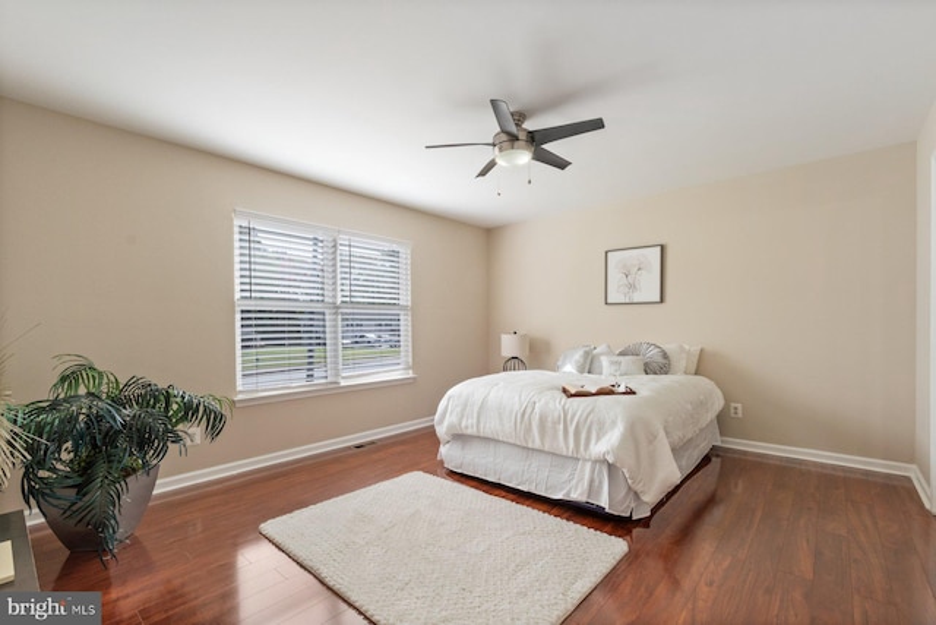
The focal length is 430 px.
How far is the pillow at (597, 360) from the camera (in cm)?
430.5
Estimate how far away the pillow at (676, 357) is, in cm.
398.0
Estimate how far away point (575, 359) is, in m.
4.33
